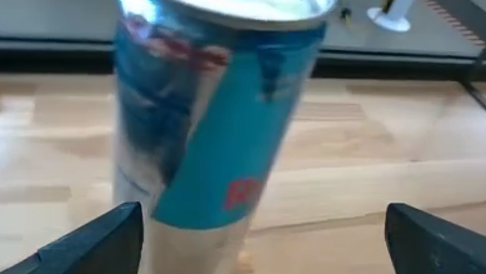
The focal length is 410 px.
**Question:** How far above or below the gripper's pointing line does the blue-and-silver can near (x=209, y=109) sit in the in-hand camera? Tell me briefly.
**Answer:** Around 3.1 cm up, I think.

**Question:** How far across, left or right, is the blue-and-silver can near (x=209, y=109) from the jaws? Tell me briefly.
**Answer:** From here, 1.5 cm left.

